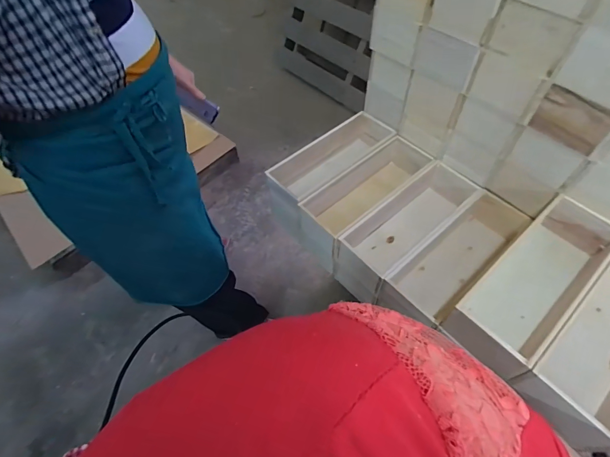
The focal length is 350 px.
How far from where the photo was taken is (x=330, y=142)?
0.94 m

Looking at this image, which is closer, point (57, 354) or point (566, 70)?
point (566, 70)

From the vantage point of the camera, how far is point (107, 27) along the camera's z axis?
0.47 m

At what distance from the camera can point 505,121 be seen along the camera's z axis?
0.67 m

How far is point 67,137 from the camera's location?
1.643ft

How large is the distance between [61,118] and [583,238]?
0.92 meters

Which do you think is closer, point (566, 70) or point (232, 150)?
point (566, 70)

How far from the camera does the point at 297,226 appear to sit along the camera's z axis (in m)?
0.87

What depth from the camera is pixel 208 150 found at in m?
1.62

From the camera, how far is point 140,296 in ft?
3.27

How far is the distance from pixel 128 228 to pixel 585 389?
93.1 cm

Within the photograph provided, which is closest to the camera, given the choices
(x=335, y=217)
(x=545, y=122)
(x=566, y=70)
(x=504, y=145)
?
(x=566, y=70)

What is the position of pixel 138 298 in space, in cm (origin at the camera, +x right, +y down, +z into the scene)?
(-47.5, 20.0, 100.0)

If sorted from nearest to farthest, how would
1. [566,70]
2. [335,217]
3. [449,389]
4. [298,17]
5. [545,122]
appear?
[449,389], [566,70], [545,122], [335,217], [298,17]

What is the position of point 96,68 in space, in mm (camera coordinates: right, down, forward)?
(-280, -215, 470)

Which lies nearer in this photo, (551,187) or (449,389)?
(449,389)

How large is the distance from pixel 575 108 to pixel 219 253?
0.80 m

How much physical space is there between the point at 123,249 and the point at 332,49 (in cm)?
182.8

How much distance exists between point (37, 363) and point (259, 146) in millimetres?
1225

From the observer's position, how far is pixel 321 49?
2142mm

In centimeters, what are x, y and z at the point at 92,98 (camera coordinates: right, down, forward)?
(-29.0, -17.8, 47.7)

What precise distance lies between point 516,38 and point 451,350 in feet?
1.97

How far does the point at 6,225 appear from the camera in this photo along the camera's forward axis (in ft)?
3.85
